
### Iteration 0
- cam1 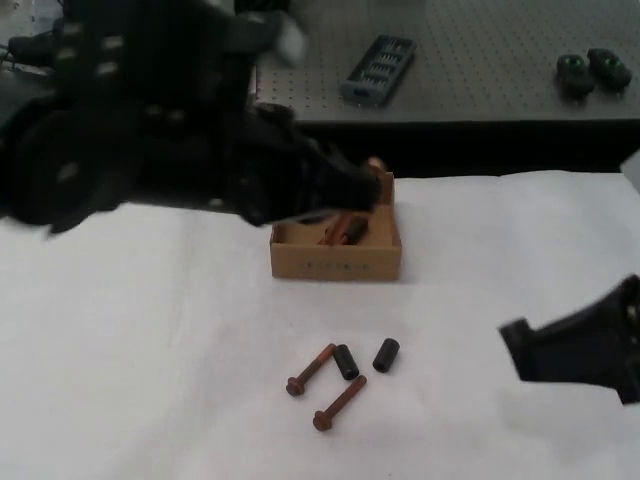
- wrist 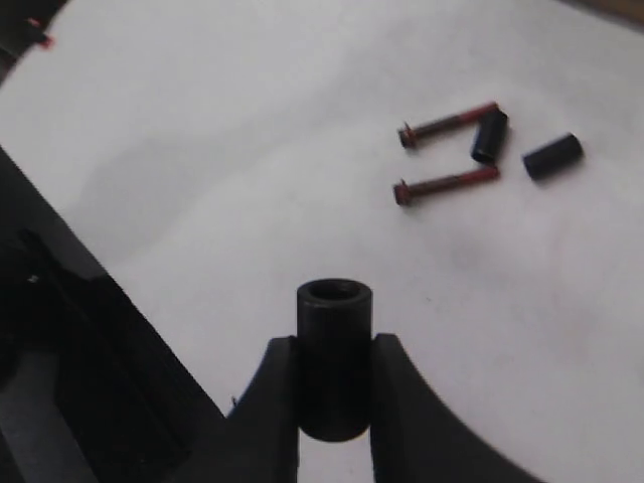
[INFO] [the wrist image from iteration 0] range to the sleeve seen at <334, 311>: 11 centimetres
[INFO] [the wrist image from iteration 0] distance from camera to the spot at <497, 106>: 36 centimetres

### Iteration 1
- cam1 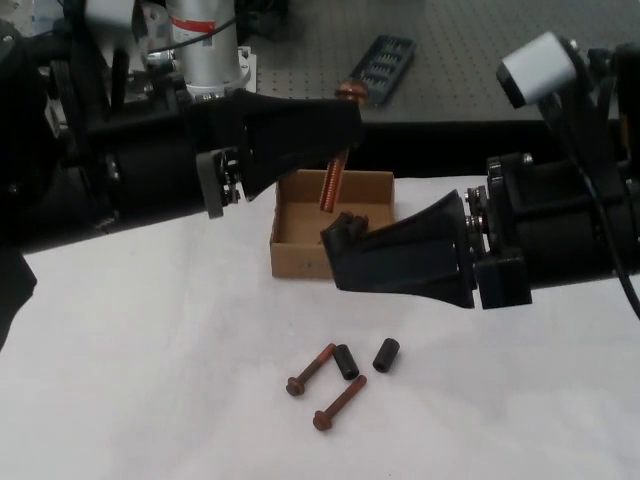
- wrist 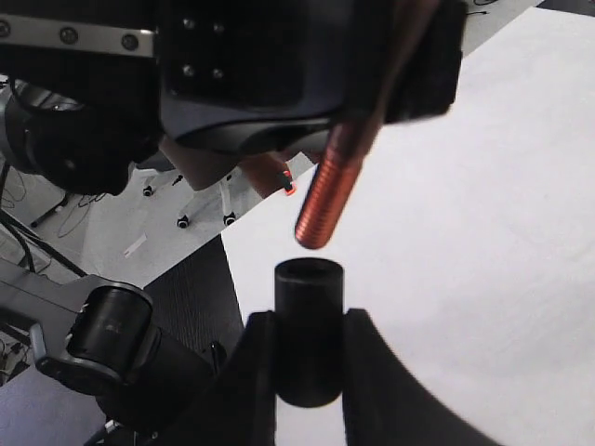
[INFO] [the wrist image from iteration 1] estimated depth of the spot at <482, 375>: 37 centimetres
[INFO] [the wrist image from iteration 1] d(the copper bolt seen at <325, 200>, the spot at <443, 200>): 45 centimetres
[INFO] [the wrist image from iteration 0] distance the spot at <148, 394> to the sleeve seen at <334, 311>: 36 centimetres
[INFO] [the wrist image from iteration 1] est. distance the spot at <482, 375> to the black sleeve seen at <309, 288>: 33 centimetres
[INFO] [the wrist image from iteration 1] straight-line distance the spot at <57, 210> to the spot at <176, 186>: 164 centimetres
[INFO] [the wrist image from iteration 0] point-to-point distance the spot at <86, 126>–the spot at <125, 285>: 21 centimetres
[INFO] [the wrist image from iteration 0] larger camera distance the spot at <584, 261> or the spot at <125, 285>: the spot at <125, 285>
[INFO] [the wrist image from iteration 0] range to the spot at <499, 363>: 31 centimetres
